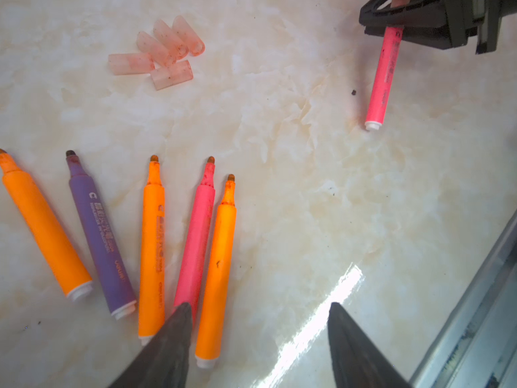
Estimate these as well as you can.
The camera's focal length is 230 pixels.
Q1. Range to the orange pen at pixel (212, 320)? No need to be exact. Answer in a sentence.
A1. The camera is 147 mm from the orange pen at pixel (212, 320).

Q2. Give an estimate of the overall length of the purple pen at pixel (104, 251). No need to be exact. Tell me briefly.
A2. Estimated 122 mm.

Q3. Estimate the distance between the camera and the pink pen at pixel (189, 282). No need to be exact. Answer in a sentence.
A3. That's 153 mm.

